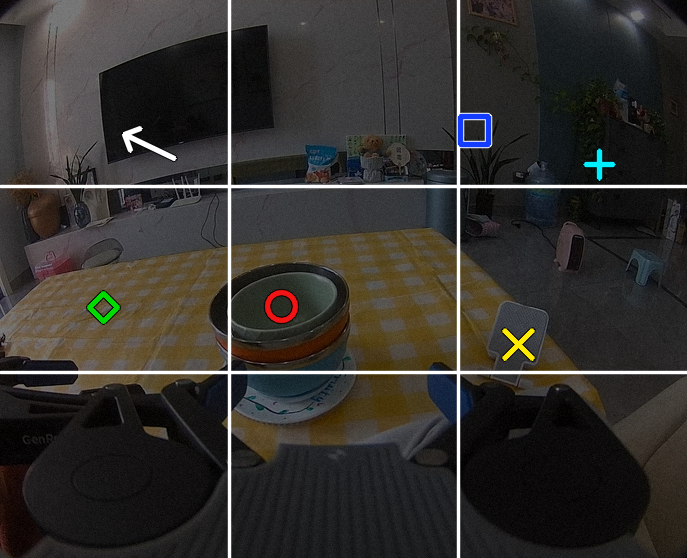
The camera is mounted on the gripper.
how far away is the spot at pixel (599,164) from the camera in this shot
5.8 feet
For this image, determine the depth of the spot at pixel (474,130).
6.2 feet
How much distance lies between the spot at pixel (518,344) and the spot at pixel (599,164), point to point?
8.4 feet
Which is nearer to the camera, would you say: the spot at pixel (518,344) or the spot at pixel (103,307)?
The spot at pixel (518,344)
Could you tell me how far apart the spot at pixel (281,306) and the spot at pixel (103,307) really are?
1.5 feet
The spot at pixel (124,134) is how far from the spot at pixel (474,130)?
7.8 feet
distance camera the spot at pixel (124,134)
5.3 feet
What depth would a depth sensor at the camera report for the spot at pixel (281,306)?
1.0 feet
